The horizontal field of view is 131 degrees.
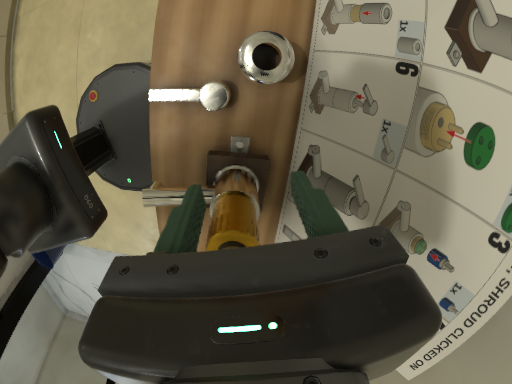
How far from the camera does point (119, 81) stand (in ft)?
2.186

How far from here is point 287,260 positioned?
0.227ft

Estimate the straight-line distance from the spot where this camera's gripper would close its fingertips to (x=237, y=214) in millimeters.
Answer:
39

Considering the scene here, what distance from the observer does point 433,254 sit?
5.97 inches

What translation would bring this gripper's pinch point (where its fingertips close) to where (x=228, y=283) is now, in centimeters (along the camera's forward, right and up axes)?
(-10.0, -0.2, -2.9)

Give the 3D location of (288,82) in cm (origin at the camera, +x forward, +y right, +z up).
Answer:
(25.2, 4.0, 13.6)

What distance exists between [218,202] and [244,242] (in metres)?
0.060

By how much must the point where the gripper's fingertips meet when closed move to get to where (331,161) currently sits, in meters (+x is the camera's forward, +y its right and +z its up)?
(0.077, 0.092, 0.033)

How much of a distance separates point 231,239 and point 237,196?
57 mm

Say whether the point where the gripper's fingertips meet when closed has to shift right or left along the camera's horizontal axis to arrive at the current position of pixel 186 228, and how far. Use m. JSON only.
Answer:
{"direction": "left", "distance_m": 0.030}

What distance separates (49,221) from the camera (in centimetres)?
28.2

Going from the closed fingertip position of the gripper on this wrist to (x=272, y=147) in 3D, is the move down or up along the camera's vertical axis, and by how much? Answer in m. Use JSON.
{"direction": "up", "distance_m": 0.057}

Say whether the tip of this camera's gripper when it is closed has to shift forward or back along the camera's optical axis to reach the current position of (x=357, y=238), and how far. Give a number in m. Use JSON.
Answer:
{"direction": "back", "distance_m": 0.091}

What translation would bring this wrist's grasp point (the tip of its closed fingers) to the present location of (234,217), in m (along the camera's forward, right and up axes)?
(0.025, -0.012, -0.023)

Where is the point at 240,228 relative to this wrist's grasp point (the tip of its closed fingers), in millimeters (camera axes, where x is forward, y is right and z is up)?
(14, -6, -31)

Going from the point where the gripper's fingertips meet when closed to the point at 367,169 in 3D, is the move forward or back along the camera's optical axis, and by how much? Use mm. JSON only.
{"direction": "forward", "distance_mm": 40}

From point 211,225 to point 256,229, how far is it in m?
0.040

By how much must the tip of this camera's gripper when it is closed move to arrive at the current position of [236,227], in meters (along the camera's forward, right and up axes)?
(0.014, -0.009, -0.030)

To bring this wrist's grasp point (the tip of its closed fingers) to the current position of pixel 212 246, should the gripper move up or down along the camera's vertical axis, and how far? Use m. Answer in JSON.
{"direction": "down", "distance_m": 0.047}

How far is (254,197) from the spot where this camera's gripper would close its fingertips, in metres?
0.070
